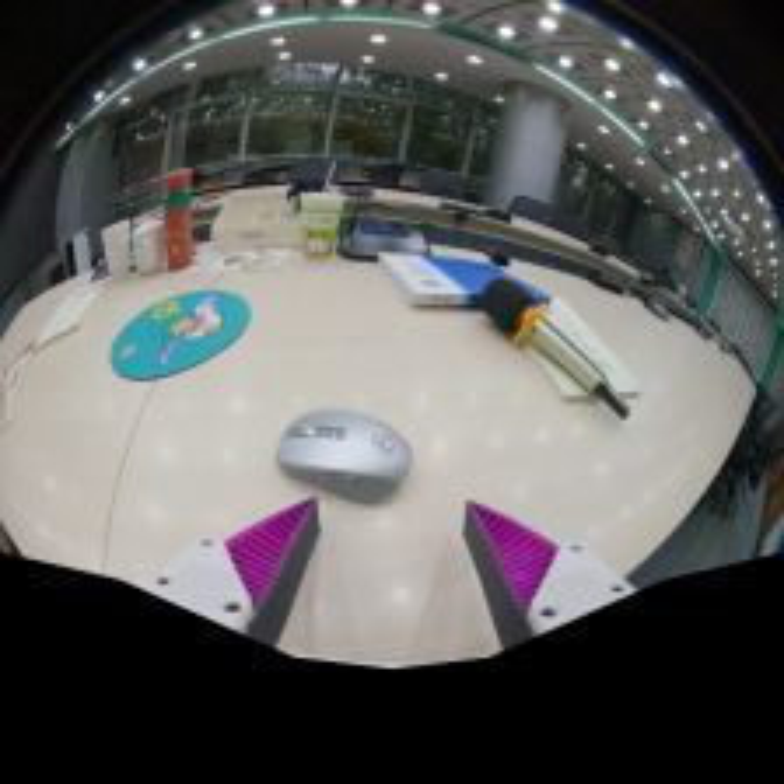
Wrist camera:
will need to grip the mouse at [351, 456], how wide is it
Use inches. Reply in plain English.
2.3 inches or so.
What depth does the camera see the round teal disc at in inches? Reply in plain English.
Maybe 12.3 inches.
Camera-to-mouse at [351, 456] range in inches? Reply in plain English.
Maybe 7.9 inches.
